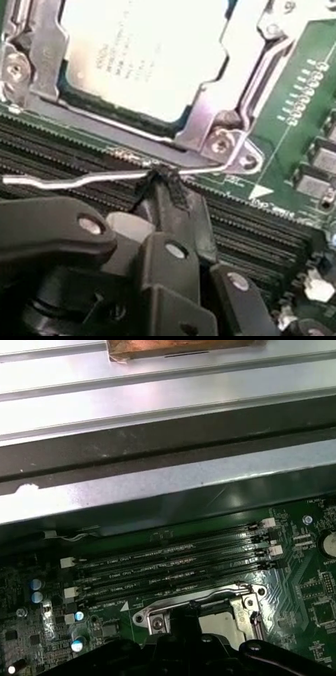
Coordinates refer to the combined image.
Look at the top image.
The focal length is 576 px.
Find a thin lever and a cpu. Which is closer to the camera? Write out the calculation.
Thin lever: pixel (58, 183), depth ≈ 20.8 cm
Cpu: pixel (139, 28), depth ≈ 16.7 cm
Comparison: 16.7 < 20.8
Answer: cpu
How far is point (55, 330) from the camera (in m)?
0.113
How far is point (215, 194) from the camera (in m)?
0.207
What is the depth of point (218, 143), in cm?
18.8
